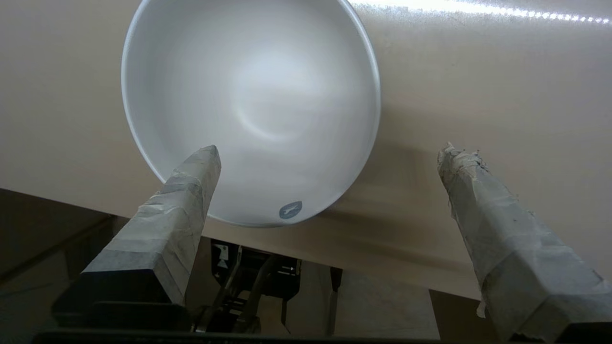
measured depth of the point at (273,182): 17.0 cm
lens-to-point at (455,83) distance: 17.2 cm
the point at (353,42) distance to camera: 12.7 cm
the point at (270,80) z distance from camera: 18.4 cm
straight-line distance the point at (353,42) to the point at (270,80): 7.0 cm
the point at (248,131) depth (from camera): 18.8 cm
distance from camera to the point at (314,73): 18.2 cm
